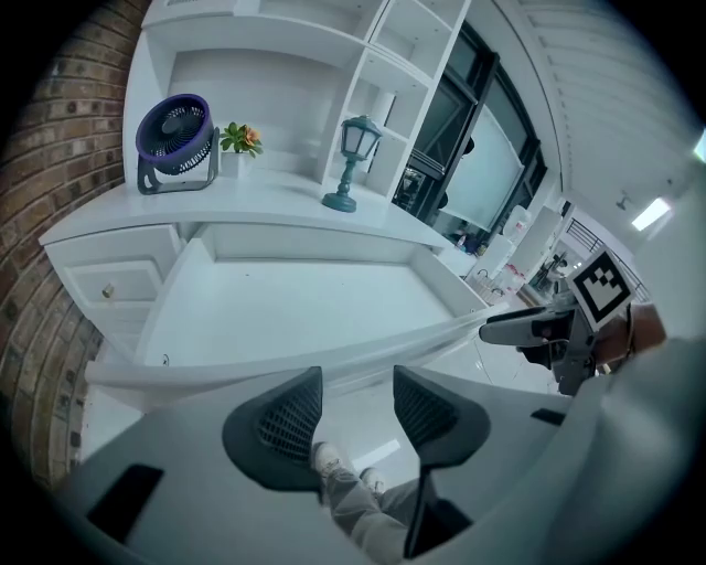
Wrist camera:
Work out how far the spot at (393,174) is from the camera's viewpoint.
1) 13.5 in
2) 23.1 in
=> 2) 23.1 in
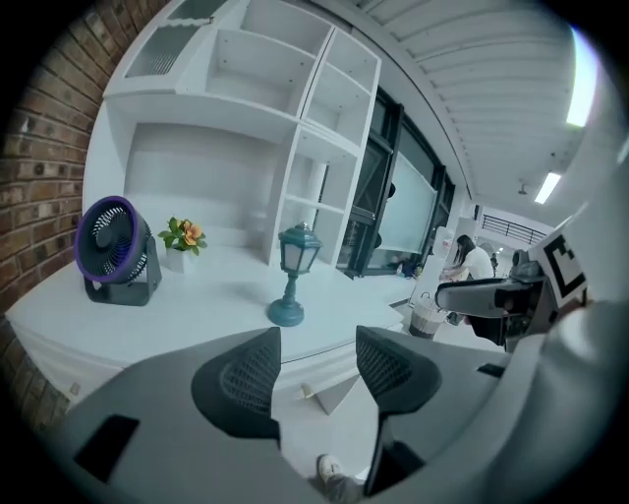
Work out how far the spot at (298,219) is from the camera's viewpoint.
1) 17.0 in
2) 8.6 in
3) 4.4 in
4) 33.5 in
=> 4) 33.5 in
